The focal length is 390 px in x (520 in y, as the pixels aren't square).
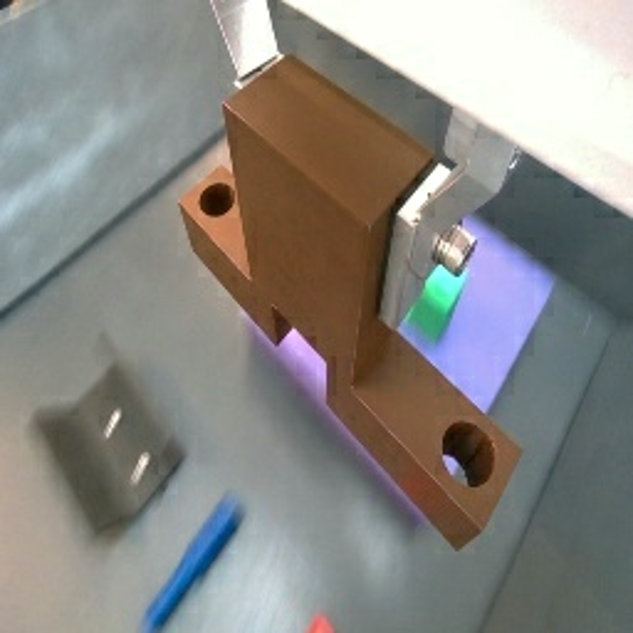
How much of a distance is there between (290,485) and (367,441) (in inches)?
9.01

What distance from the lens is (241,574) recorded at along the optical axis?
1.124 ft

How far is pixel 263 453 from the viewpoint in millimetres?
387

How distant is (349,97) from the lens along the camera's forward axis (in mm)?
123

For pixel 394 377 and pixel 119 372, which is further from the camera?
pixel 119 372

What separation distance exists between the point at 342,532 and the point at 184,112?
18.40 inches

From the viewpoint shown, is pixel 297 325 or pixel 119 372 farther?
pixel 119 372

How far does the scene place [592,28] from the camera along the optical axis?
2.12 inches

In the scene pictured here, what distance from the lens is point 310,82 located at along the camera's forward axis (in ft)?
0.415

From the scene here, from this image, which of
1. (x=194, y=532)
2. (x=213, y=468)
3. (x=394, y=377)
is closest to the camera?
(x=394, y=377)

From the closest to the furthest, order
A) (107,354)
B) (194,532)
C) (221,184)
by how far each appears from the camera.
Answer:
(221,184) < (194,532) < (107,354)

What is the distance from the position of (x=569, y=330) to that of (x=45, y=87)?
0.651m

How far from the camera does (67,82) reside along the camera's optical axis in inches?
18.41

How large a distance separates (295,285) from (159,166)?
46.7 cm

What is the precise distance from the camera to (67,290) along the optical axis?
0.471 m

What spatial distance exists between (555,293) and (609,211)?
87mm

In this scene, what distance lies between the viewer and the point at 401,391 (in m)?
0.154

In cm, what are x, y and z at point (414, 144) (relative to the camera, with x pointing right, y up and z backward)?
(3.1, 3.7, -11.2)

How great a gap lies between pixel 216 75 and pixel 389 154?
54.2 cm

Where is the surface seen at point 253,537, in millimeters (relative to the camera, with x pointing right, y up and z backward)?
(-52, -154, -355)

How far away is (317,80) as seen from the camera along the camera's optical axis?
127 mm

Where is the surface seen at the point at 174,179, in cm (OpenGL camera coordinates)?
(-19.2, 14.6, -54.7)

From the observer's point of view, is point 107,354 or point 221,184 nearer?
point 221,184
